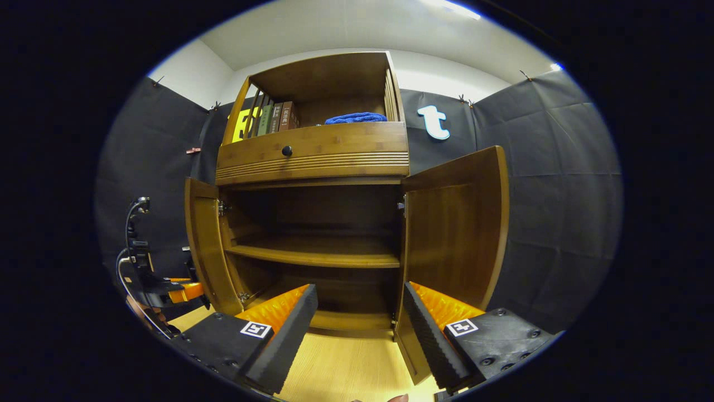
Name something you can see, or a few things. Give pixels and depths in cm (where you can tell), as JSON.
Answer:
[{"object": "pale wooden floor", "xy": [346, 368]}, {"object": "wooden shoe cabinet", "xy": [312, 162], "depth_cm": 38.6}, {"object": "black knob", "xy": [286, 151], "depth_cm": 37.3}, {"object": "blue cloth", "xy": [356, 118], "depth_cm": 45.7}]

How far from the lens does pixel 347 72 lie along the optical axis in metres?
0.529

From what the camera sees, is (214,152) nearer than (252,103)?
No

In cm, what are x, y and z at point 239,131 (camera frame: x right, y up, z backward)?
(-68.5, 48.5, -78.4)

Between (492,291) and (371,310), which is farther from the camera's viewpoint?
(371,310)

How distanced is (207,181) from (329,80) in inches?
35.78

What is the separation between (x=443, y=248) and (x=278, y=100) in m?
0.955

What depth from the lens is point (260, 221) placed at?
2.219 ft

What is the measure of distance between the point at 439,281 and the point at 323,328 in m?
0.533

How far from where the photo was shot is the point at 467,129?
0.917m

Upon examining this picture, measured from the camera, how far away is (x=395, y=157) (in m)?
0.371

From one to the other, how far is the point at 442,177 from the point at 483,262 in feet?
0.415

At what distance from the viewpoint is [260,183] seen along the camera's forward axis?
407mm

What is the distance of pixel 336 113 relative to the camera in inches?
29.50

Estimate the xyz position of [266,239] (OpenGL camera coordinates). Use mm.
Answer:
(-367, -156, -637)

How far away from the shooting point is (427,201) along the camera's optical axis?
0.865ft

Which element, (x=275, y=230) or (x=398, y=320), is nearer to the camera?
(x=398, y=320)

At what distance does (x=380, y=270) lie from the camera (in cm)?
81.7
